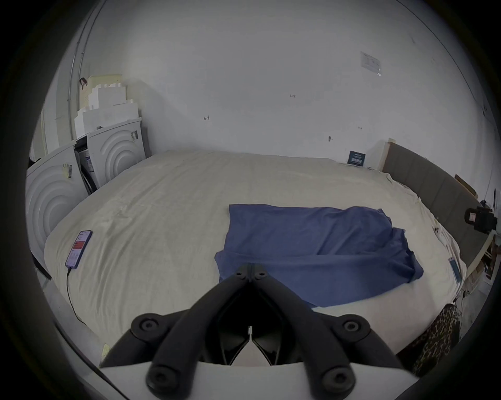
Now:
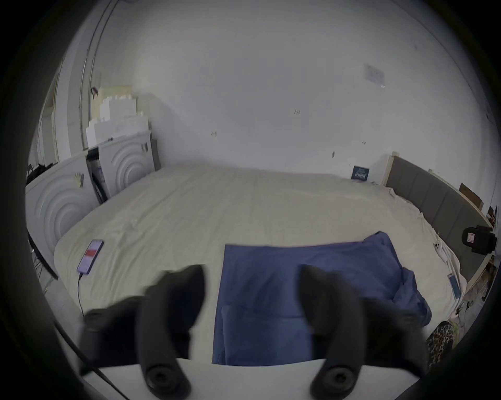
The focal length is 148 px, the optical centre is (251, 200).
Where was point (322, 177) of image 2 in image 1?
[319, 161]
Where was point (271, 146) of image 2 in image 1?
[266, 130]
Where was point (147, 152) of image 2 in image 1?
[137, 140]
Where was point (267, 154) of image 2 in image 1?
[262, 138]
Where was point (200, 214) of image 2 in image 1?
[195, 196]
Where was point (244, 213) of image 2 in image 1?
[242, 194]
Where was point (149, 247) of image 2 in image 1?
[140, 233]
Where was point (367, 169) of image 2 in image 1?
[363, 155]
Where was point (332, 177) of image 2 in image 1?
[328, 162]
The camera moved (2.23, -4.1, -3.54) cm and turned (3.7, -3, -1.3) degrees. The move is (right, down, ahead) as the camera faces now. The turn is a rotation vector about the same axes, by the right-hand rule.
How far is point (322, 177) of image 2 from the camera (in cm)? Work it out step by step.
Match in image 1: (319, 161)
Lens distortion: too large to triangulate
Depth by eye ~ 104.2 cm
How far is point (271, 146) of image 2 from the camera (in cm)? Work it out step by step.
Match in image 1: (266, 130)
Lens distortion: too large to triangulate
Depth by eye ~ 108.9 cm
